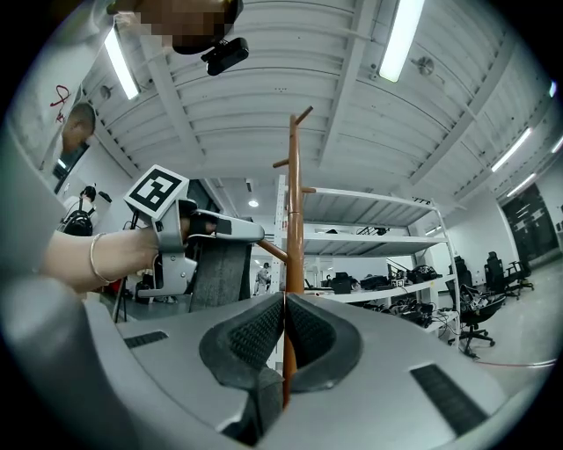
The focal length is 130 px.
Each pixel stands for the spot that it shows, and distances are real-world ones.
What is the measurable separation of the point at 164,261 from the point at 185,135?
2234mm

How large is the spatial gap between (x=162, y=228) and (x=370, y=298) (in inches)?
42.92

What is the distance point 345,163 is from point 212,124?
83.02 inches

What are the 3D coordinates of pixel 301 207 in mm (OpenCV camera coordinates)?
(38, -39, 267)

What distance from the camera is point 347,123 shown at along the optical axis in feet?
4.484

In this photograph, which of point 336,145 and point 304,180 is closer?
point 336,145

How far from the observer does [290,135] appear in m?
0.388

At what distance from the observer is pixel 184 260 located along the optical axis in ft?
0.431

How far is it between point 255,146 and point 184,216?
6.837 feet

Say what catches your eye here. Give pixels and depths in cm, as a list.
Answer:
- pole (293,211): 26.0 cm

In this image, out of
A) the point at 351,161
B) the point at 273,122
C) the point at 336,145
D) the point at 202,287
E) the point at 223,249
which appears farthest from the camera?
the point at 351,161

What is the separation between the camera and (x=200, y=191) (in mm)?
4659

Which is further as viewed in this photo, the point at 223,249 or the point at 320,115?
the point at 320,115

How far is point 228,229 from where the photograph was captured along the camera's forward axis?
0.162 m

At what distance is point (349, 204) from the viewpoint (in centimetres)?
123.3

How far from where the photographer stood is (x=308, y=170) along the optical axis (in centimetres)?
203.5

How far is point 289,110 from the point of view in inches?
51.64

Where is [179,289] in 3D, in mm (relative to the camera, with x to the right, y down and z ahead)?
(-117, 71, 119)
